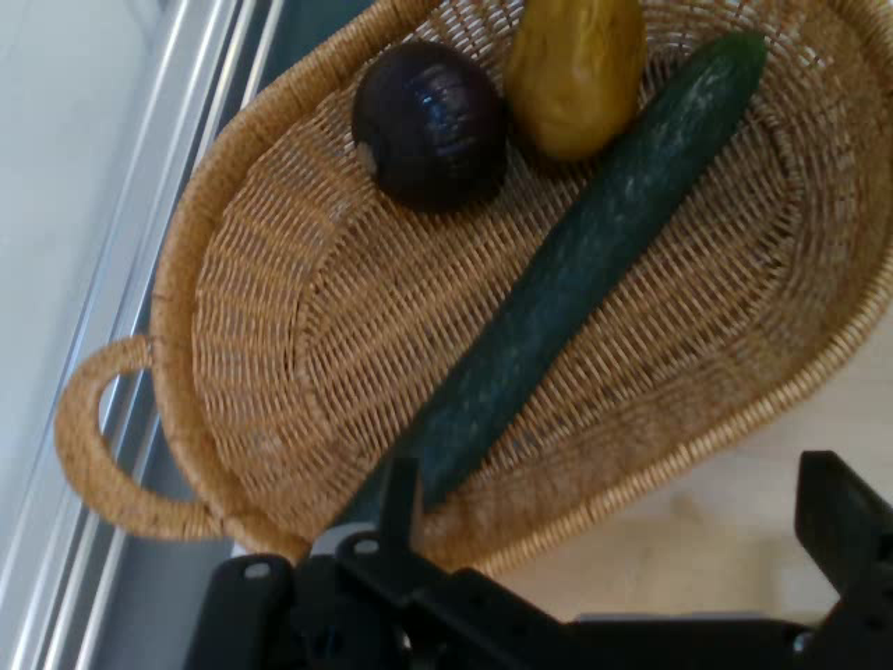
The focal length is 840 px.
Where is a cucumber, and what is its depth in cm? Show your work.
Location: (557, 288)
Edge pixels: (548, 236), (614, 286)
Span in pixels = √((614 - 548)² + (286 - 236)²) = 83 px
True span ≈ 3.7 cm
Distance from the camera = focal length × true span / span in pixels = 840 × 3.7 / 83 = 37.4 cm
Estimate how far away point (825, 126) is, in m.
0.378
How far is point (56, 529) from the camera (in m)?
0.532
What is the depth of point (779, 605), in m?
0.361
